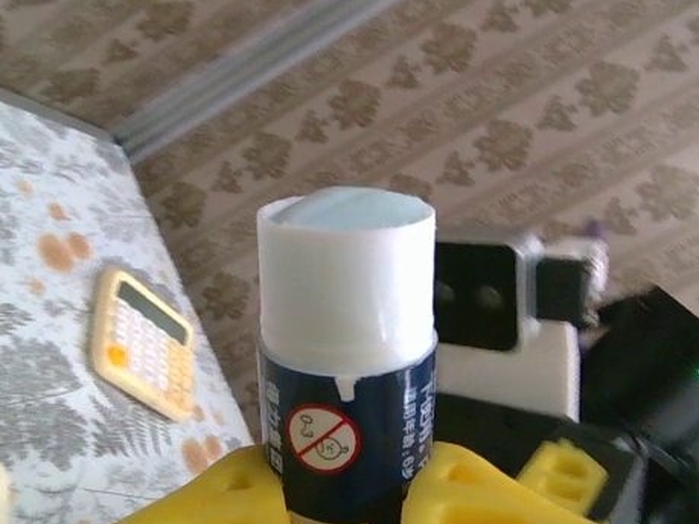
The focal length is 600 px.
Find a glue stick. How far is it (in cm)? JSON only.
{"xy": [347, 343], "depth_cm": 7.1}
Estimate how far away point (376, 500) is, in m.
0.078
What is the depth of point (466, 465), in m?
0.084
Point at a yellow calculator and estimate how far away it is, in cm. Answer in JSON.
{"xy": [140, 338], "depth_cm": 56.0}
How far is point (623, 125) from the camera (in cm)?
69.1
